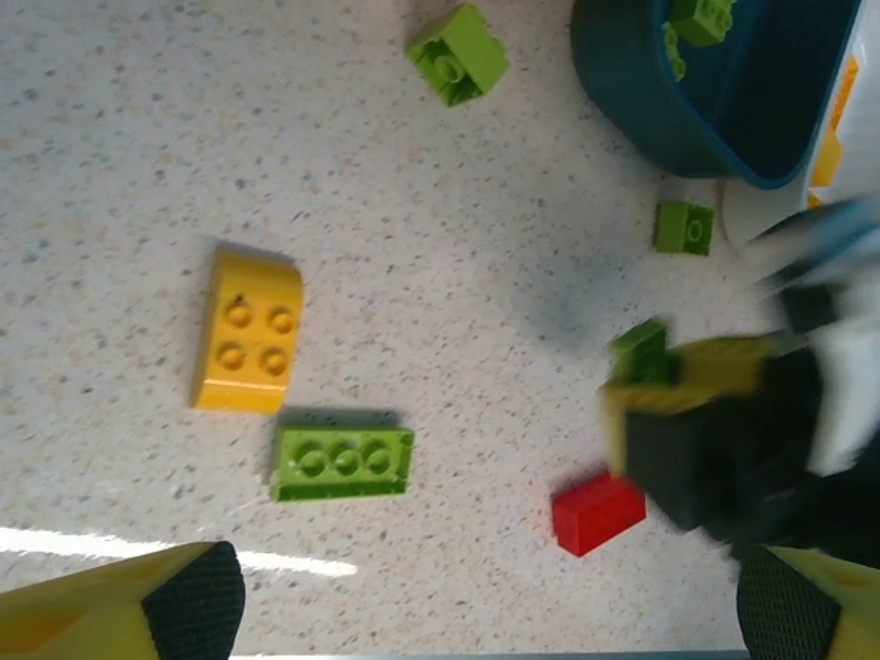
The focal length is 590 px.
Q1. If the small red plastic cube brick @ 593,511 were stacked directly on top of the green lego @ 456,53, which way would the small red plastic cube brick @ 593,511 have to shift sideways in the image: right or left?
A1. Left

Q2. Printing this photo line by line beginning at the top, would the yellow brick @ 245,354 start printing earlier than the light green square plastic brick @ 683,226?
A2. No

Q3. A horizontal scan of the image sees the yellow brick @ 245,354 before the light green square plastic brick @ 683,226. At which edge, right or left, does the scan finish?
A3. Right

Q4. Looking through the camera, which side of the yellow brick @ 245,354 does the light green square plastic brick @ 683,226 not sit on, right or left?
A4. Left

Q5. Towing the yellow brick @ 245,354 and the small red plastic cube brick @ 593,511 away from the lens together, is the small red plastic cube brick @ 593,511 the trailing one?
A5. No

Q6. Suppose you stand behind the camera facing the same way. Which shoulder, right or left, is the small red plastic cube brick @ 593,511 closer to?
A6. Right

